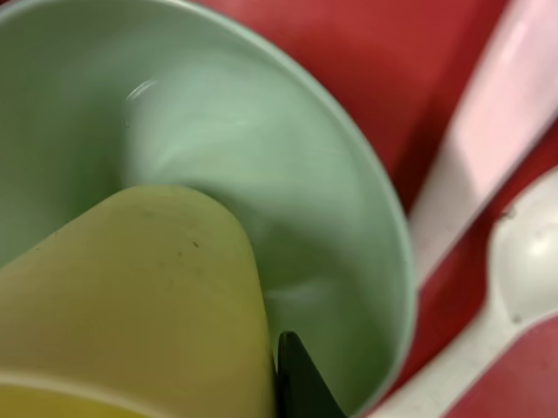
pixel x=466, y=217 range from camera - 104 mm
point-to-point distance pixel x=519, y=229–pixel x=229, y=224 - 77 mm
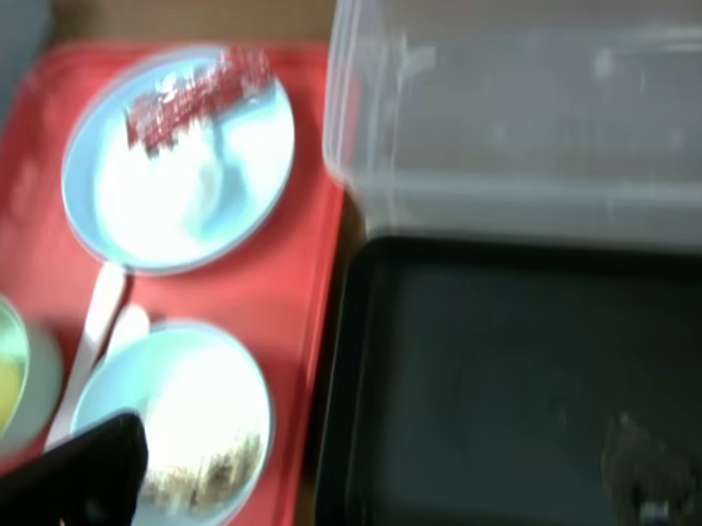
pixel x=655, y=392 range from camera - 271 mm
point-to-point distance pixel x=350, y=342–pixel x=130, y=178 - 225 mm
